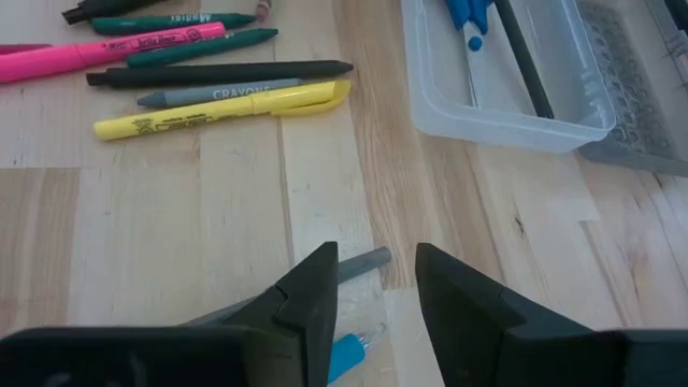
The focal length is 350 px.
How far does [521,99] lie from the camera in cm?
26.1

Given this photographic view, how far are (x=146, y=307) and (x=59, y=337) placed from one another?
131 millimetres

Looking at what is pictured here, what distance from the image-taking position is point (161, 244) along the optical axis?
0.159m

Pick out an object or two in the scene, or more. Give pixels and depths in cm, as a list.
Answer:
- yellow highlighter (220, 111): 18.6 cm
- black pen (220, 73): 19.8 cm
- grey pen (364, 263): 18.0 cm
- blue pen (348, 352): 15.7 cm
- dark pen (524, 59): 25.9 cm

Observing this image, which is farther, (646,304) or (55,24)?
(646,304)

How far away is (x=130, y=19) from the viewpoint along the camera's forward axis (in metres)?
0.193

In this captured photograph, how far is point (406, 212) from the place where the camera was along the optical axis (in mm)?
203

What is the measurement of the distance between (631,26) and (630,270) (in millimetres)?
252

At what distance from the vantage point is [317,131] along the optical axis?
0.206 m

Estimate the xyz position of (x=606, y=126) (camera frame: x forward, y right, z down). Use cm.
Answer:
(22.0, 16.6, -4.5)

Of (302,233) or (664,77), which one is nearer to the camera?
(302,233)

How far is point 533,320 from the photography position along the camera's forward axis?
61 millimetres

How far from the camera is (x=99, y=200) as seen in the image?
15.9 centimetres

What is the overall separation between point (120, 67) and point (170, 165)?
0.065 meters

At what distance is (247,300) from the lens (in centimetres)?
16.0

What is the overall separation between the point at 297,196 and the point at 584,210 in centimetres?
20.2

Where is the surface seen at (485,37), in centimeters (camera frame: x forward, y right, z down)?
(26.9, 10.8, -12.3)

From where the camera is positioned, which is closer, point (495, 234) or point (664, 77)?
point (495, 234)
